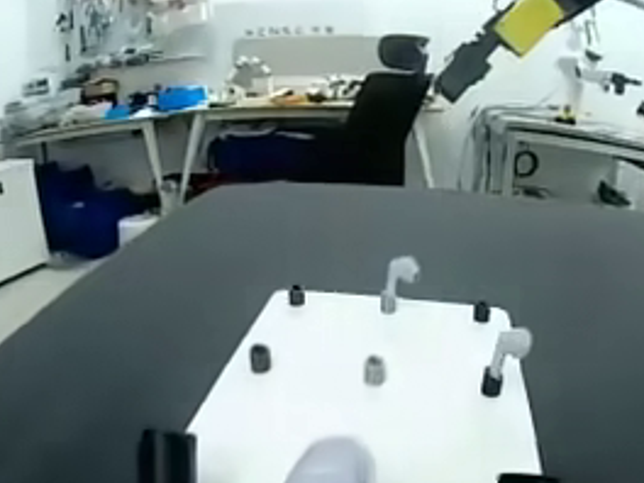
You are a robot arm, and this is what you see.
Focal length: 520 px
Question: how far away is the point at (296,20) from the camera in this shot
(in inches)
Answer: Roughly 117.1in.

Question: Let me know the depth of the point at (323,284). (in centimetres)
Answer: Roughly 38.9cm.

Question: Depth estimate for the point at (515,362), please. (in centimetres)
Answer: Roughly 27.0cm.

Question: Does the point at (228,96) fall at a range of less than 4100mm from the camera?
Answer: Yes.

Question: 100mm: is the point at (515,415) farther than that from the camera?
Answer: Yes.

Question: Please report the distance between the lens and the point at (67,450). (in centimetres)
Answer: Roughly 21.4cm.

